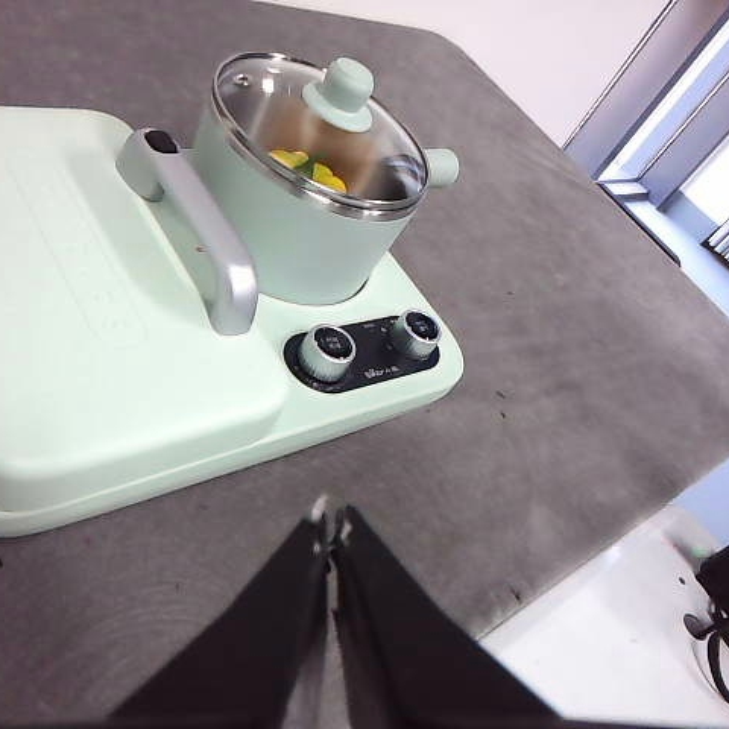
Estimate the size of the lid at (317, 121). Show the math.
Physical size ≈ 14.9 cm
Endpoints: (233, 59), (419, 195)
Size in the image = √((419 − 233)² + (195 − 59)²) = 230 px
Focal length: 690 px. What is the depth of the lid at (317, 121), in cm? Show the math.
Depth = focal length × physical size ÷ size in the image = 690 × 14.9 ÷ 230 = 44.7 cm
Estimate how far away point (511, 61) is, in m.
1.343
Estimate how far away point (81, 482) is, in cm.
31.2
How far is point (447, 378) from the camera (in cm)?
49.0
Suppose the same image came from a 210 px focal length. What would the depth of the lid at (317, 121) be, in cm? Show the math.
Depth = focal length × physical size ÷ size in the image = 210 × 14.9 ÷ 230 = 13.6 cm
